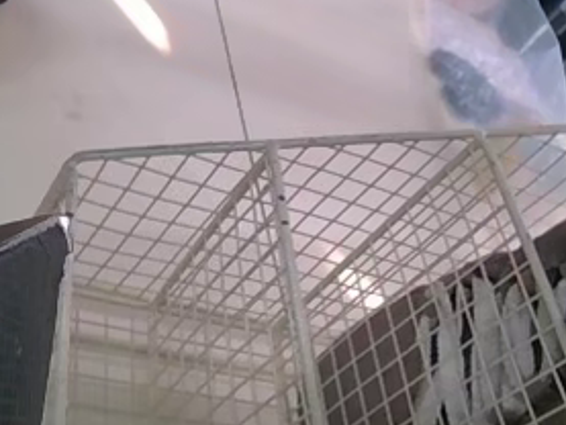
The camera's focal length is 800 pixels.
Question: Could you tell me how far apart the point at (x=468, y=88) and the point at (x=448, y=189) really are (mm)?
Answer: Close to 427 millimetres.

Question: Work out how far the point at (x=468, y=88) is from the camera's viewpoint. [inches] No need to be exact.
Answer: Around 28 inches.

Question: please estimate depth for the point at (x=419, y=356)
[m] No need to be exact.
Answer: Depth: 0.31 metres.

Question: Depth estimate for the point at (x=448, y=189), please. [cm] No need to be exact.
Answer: 31 centimetres, roughly.

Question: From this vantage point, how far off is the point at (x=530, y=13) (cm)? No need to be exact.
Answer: It's roughly 69 centimetres from the lens.

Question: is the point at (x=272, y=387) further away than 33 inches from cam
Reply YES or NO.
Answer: NO

